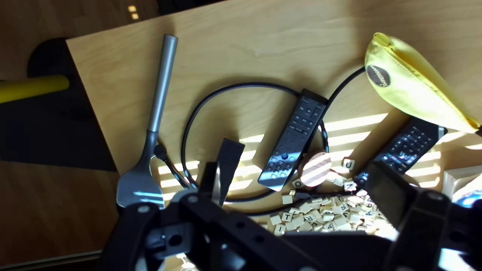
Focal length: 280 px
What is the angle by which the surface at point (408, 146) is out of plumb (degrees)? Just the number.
82
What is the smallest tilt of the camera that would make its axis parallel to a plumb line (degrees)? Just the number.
18
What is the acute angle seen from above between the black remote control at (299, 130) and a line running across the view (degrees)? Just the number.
67
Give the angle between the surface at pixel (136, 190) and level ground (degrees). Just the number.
5
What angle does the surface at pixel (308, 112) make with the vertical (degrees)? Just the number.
89
